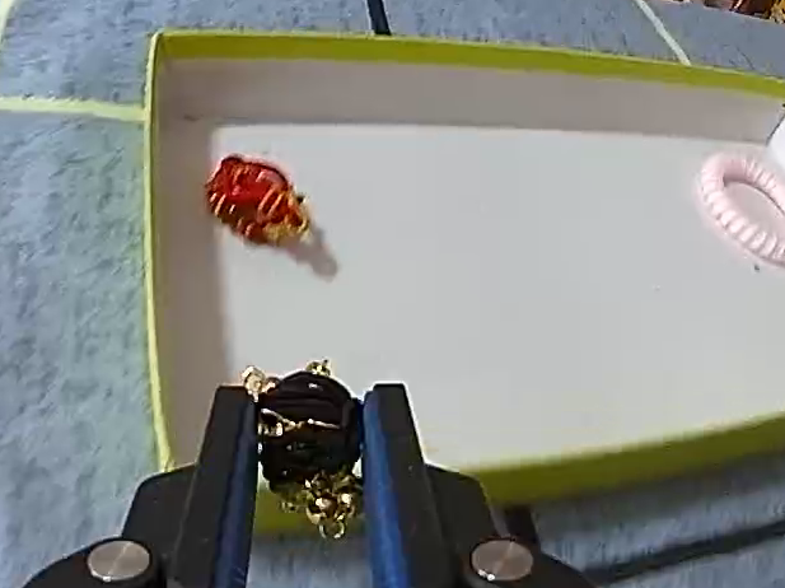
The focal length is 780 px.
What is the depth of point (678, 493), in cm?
18.6
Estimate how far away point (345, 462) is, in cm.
11.9
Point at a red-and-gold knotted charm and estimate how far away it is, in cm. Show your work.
Location: (255, 201)
Edge pixels: (212, 175), (310, 231)
Apparent size = √((310 − 212)² + (231 − 175)²) = 113 px
Actual size ≈ 3.3 cm
Depth = focal length × actual size ÷ apparent size = 780 × 3.3 ÷ 113 = 22.8 cm
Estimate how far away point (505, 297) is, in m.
0.227
